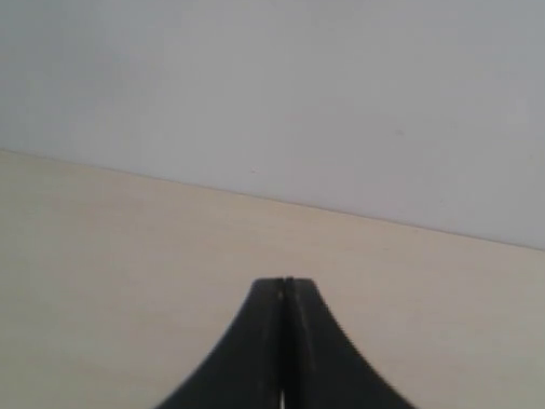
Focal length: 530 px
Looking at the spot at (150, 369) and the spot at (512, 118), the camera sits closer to the spot at (150, 369).
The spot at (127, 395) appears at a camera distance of 383 mm.
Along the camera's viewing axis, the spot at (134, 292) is 484 mm out.
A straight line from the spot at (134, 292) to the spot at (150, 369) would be 95 mm long.
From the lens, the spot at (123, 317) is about 453 mm away.
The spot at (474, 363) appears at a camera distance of 472 mm.
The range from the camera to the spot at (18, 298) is 455 mm.
